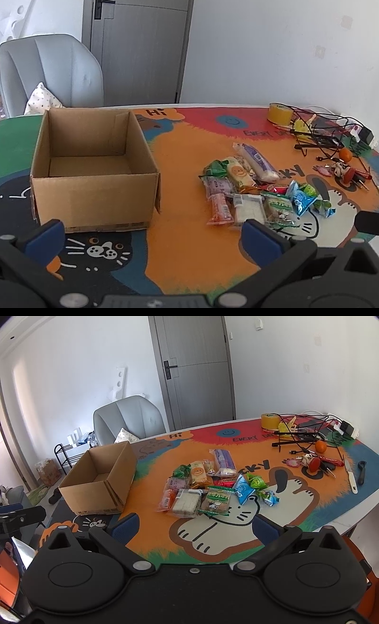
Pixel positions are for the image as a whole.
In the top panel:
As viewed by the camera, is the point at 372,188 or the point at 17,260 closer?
the point at 17,260

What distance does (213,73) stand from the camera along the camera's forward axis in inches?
74.43

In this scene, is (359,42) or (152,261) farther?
(359,42)

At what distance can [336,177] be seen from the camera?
24.20 inches

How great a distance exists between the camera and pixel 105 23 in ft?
5.987

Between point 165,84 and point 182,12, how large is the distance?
0.664 meters

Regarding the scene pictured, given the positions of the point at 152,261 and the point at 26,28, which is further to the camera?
the point at 26,28

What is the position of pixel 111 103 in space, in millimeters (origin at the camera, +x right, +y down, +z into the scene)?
(-650, -428, 2188)

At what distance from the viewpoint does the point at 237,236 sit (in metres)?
0.393

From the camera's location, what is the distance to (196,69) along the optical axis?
83.03 inches

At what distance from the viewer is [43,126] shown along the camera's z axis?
37.6 centimetres

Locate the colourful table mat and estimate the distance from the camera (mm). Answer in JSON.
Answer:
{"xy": [187, 242], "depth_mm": 367}

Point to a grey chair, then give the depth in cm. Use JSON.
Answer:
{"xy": [48, 75], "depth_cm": 95.4}

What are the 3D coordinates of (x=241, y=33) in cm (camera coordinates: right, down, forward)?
(34.2, -74.4, 155.1)

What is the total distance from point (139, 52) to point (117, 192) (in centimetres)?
198.4

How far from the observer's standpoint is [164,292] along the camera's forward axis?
28.9 centimetres

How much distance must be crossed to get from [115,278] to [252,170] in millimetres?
351

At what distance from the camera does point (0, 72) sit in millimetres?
720

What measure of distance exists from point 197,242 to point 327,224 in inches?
10.39
